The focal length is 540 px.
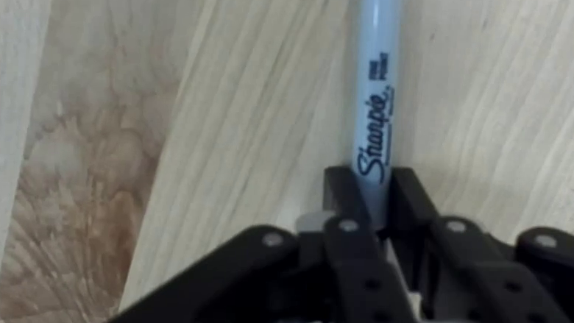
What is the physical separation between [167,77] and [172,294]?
0.09m

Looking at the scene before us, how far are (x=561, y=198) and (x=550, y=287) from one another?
2.99 inches

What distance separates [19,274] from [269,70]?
113 millimetres

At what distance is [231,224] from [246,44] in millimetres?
61

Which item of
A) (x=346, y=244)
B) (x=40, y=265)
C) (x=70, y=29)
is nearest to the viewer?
(x=346, y=244)

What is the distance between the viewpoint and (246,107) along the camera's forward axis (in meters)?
0.17

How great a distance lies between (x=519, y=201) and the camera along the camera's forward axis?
0.601ft

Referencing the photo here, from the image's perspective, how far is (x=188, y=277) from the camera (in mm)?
107

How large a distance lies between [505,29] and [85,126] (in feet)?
0.44

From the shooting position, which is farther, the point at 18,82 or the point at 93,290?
the point at 93,290

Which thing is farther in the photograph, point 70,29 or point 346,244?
point 70,29

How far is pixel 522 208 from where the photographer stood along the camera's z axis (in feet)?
0.60

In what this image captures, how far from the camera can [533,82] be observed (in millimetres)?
172

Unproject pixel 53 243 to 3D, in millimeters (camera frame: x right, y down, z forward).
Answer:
(-80, 28, 184)

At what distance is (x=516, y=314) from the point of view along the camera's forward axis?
3.61 inches

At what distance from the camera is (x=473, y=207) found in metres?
0.18

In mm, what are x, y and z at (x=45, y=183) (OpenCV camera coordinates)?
(-80, 7, 177)

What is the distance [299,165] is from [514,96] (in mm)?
72

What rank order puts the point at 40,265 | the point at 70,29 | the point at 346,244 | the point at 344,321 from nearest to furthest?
1. the point at 344,321
2. the point at 346,244
3. the point at 70,29
4. the point at 40,265

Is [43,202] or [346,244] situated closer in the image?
[346,244]

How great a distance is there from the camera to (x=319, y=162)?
0.18 metres

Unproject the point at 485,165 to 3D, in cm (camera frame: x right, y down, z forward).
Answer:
(6.5, 0.1, 17.9)

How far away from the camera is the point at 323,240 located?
0.423 feet
